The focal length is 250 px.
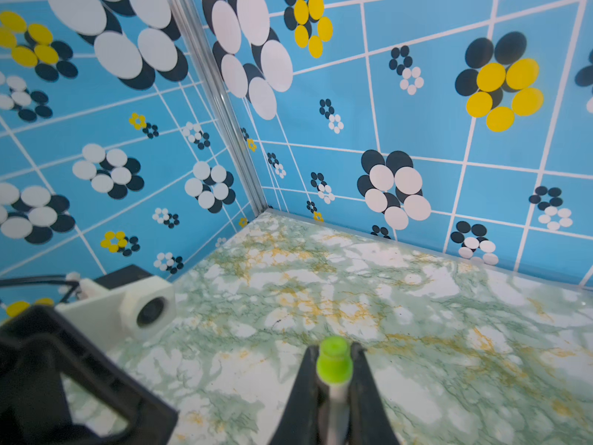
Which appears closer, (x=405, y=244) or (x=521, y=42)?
(x=521, y=42)

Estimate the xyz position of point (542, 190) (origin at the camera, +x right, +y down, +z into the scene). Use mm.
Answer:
(359, -45, 320)

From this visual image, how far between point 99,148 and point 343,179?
0.52 meters

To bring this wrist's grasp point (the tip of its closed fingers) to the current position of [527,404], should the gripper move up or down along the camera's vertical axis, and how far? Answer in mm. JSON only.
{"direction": "down", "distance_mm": 144}

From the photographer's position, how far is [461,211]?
1.366 feet

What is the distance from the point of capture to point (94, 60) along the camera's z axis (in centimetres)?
53.3

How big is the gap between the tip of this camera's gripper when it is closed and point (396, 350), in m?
0.31

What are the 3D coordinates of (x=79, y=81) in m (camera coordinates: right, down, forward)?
(-0.409, -0.252, 0.527)

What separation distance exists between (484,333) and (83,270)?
2.492 feet

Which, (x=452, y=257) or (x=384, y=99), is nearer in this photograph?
(x=384, y=99)

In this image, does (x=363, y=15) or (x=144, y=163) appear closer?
(x=363, y=15)

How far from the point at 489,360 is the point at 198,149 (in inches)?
29.24

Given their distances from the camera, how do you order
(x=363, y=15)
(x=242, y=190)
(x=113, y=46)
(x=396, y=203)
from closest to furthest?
(x=363, y=15) < (x=396, y=203) < (x=113, y=46) < (x=242, y=190)

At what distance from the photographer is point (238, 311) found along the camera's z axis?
0.50 meters

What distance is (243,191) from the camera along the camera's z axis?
0.83 m

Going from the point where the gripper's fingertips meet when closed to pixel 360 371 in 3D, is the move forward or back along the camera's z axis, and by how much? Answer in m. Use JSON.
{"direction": "back", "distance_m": 0.020}

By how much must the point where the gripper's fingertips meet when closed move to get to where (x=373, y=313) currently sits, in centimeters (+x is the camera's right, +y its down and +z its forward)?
(11.8, 9.3, 30.9)

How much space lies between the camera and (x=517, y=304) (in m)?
0.33

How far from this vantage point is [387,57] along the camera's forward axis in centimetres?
37.9

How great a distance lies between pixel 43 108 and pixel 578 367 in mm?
893

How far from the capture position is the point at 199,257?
2.507 feet

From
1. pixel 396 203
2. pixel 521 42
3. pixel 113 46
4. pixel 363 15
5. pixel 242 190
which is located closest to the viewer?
pixel 521 42

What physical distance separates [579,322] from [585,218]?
0.444 feet

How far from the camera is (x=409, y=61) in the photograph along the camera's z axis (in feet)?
1.18

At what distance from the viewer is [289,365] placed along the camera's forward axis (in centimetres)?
38.3

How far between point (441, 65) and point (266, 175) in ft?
1.75

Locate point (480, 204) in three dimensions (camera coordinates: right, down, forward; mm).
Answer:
(316, -29, 388)
